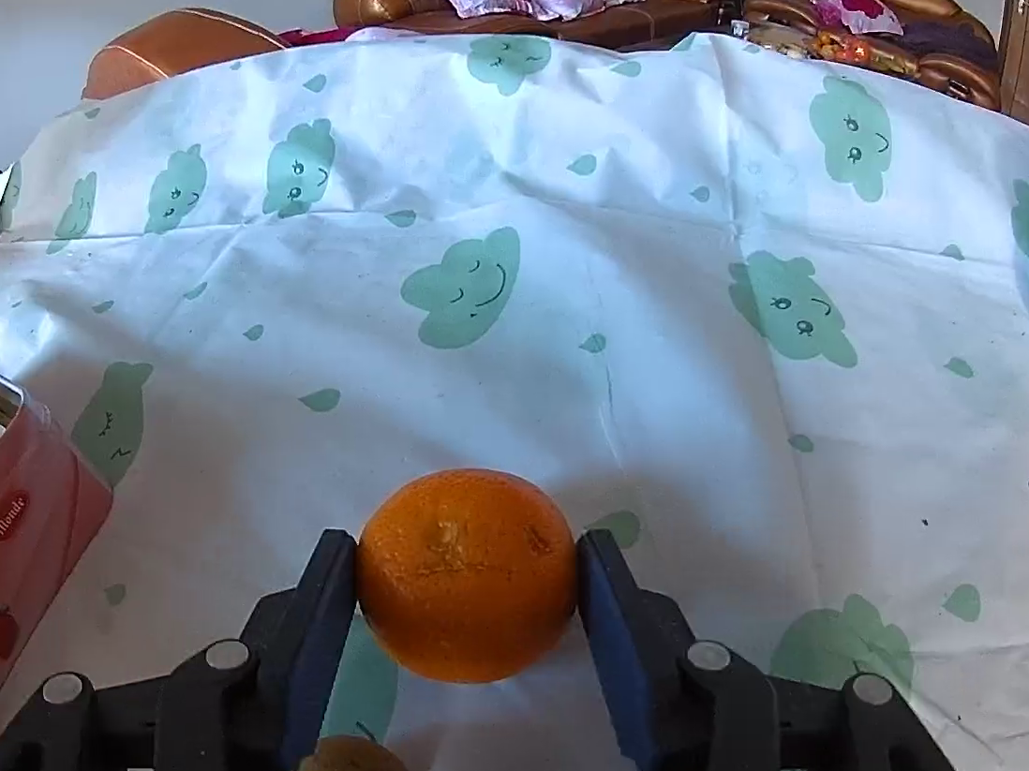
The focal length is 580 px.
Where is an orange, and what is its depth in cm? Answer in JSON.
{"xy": [463, 556], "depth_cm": 10.3}
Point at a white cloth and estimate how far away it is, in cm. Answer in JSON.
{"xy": [911, 471], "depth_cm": 13.2}
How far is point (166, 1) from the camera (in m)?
1.680
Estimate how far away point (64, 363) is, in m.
0.216
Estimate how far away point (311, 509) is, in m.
0.156
